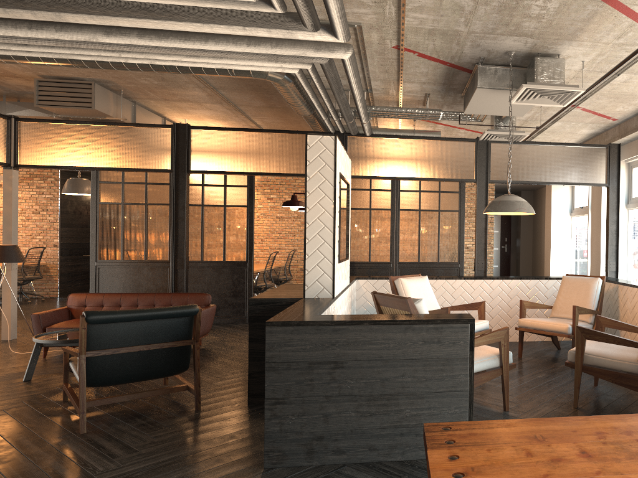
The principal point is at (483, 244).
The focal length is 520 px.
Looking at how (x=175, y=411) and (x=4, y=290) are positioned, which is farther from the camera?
(x=4, y=290)

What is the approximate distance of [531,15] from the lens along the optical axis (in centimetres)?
414

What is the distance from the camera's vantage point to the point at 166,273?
25.1 ft

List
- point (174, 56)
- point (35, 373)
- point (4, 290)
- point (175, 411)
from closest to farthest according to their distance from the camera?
point (175, 411) < point (174, 56) < point (35, 373) < point (4, 290)

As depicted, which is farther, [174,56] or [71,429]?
[174,56]

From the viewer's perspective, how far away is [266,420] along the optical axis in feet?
9.49

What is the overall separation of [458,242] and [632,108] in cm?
328

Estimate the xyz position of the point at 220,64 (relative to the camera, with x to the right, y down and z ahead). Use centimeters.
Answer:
(-221, -150, 433)

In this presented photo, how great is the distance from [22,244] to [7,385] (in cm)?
829

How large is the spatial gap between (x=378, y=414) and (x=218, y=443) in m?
1.11

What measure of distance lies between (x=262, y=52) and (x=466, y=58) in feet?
6.47

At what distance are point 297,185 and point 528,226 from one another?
19.5ft

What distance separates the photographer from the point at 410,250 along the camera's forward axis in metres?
8.22

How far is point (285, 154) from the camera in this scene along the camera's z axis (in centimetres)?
690

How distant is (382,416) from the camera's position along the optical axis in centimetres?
300

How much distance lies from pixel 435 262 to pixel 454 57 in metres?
3.85

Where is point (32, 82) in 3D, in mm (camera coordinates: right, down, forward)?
(-5342, -1917, 6137)

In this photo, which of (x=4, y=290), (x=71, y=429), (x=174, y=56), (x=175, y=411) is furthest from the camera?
(x=4, y=290)

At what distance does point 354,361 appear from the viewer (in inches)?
117

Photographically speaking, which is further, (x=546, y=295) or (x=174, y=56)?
(x=546, y=295)

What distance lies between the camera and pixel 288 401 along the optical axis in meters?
2.91

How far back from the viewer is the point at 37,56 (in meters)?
4.14

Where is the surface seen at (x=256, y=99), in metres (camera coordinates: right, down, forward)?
(-2.96, -1.89, 6.75)
